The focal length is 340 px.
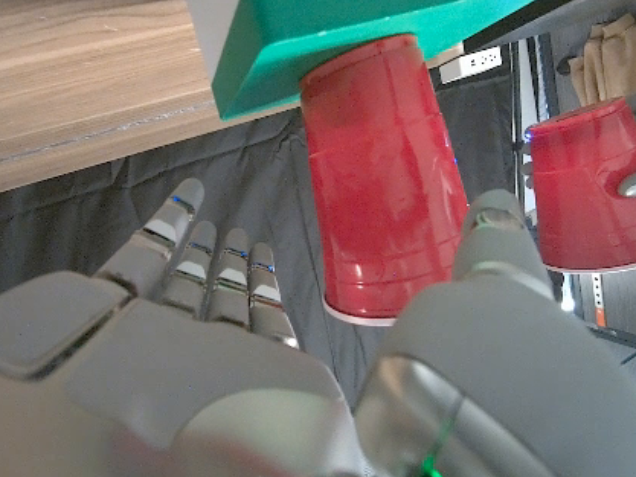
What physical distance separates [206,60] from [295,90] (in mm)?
57

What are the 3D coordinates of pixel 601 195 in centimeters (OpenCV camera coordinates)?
(23.9, -3.4, 32.8)

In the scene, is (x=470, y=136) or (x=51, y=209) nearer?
(x=51, y=209)

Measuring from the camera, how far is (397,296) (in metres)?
0.17

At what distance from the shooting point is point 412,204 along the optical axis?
0.17m

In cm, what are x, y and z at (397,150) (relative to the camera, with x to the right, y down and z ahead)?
(3.5, -3.8, 16.5)

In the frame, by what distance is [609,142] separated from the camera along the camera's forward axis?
12.81 inches

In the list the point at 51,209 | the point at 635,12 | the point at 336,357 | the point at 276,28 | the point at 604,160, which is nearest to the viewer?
the point at 276,28

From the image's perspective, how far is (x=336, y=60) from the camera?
163mm

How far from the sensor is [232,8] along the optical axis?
134 millimetres

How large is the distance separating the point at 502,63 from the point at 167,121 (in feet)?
3.54

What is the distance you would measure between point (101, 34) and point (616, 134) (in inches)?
16.43

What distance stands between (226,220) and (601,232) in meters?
0.66

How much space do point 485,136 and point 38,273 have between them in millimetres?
1266

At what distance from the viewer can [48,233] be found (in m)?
0.64

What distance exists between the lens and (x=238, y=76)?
0.509 ft

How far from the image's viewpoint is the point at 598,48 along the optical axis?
5.808ft

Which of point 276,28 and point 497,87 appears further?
point 497,87

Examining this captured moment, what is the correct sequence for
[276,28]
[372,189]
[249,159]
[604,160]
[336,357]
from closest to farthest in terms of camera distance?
1. [276,28]
2. [372,189]
3. [604,160]
4. [249,159]
5. [336,357]

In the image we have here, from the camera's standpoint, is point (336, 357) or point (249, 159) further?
point (336, 357)

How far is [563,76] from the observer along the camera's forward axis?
78.77 inches

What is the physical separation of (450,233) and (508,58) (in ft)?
4.02

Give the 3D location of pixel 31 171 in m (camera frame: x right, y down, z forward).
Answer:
(-0.482, -0.105, 0.508)
